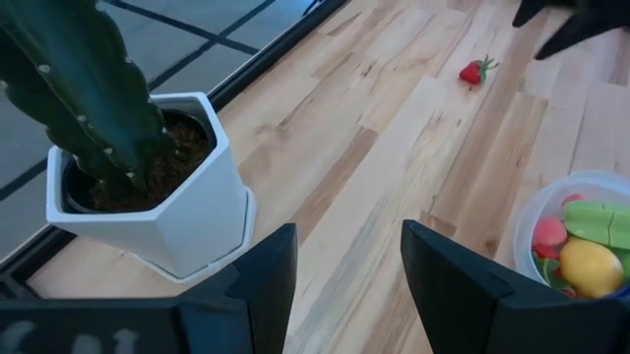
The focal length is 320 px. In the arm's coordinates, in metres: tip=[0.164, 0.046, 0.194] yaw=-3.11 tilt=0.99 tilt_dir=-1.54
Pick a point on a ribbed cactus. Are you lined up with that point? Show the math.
Ribbed cactus: at (71, 77)
Going straight down, the gripper lands at: (332, 345)
Offset right in the picture ≈ -0.138 m
Offset up in the picture ≈ 0.090 m
Picture right, in the arm's axes = (cos(yaw), sin(yaw)) = (cos(-3.11), sin(-3.11)) = (-1.000, -0.032)
Picture up, in the arm's axes = (-sin(yaw), cos(yaw)) = (0.032, -1.000)
Move = offset right * picture right + offset up * picture up = -0.138 * (-1.000, -0.032) + 0.090 * (0.032, -1.000) = (0.141, -0.086) m
Goal = tip + move = (0.164, 0.046) + (0.141, -0.086) = (0.305, -0.040) m
Length of the move = sqrt(0.141^2 + (-0.086)^2) = 0.165 m
Lined up (within 0.02 m)? 0.165 >= 0.02, so no
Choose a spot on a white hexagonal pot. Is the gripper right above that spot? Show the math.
White hexagonal pot: at (187, 236)
Going straight down, the gripper lands at: (332, 345)
Offset right in the picture ≈ -0.114 m
Offset up in the picture ≈ 0.064 m
Picture right, in the arm's axes = (cos(yaw), sin(yaw)) = (cos(-3.11), sin(-3.11)) = (-1.000, -0.032)
Picture up, in the arm's axes = (-sin(yaw), cos(yaw)) = (0.032, -1.000)
Move = offset right * picture right + offset up * picture up = -0.114 * (-1.000, -0.032) + 0.064 * (0.032, -1.000) = (0.116, -0.060) m
Goal = tip + move = (0.164, 0.046) + (0.116, -0.060) = (0.280, -0.014) m
Length of the move = sqrt(0.116^2 + (-0.060)^2) = 0.131 m
Lined up (within 0.02 m)? 0.131 >= 0.02, so no
